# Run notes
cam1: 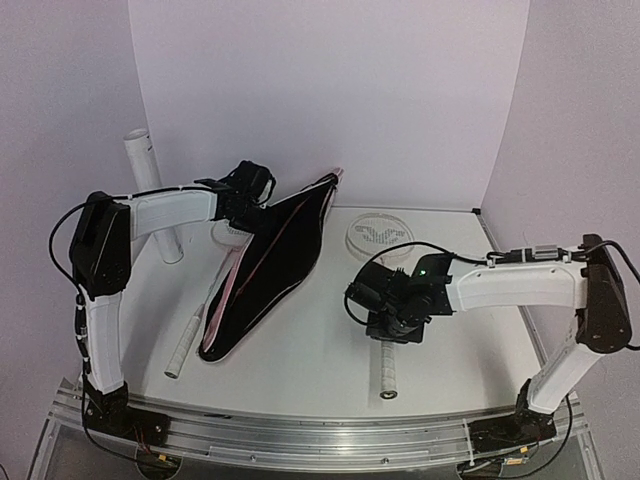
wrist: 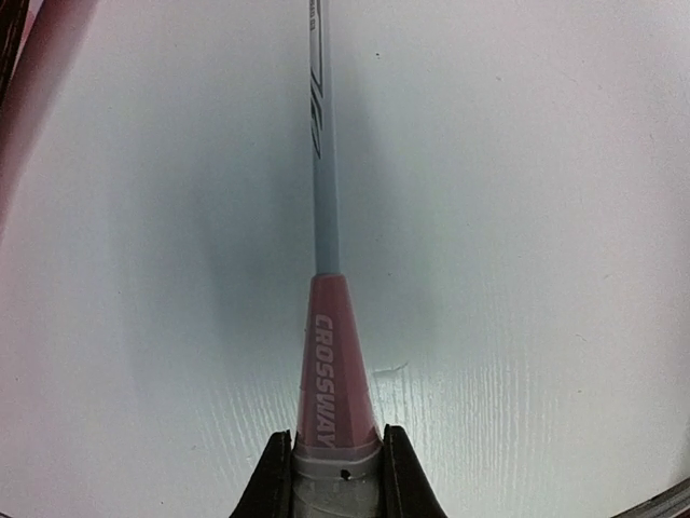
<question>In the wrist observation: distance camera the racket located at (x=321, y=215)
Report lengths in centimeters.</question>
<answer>18.0cm</answer>
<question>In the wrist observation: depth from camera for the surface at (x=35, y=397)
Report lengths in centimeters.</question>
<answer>19.4cm</answer>
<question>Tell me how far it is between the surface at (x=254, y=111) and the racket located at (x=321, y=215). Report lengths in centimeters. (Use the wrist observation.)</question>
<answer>6.7cm</answer>
